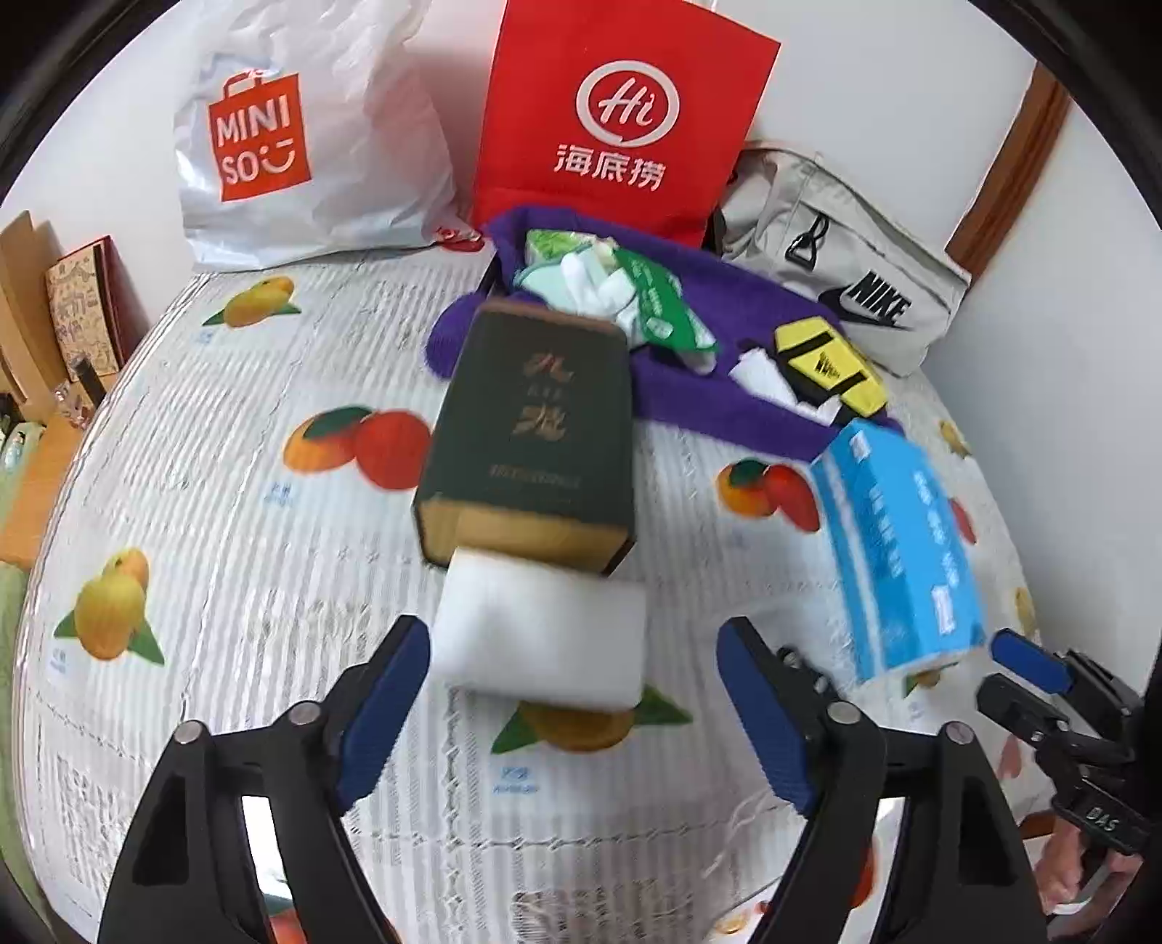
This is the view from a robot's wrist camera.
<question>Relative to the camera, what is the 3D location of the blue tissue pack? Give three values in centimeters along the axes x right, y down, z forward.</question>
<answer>(18.1, 2.2, 19.8)</answer>
